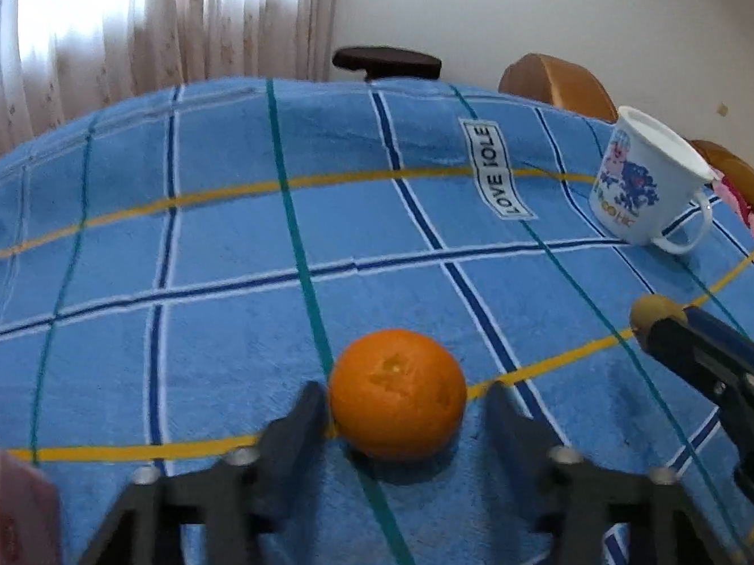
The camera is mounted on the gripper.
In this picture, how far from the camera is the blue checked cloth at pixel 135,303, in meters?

0.137

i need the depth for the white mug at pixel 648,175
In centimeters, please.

20.0

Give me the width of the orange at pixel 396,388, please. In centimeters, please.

4.4

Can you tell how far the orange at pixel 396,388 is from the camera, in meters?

0.099

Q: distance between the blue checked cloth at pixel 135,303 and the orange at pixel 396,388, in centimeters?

14.1

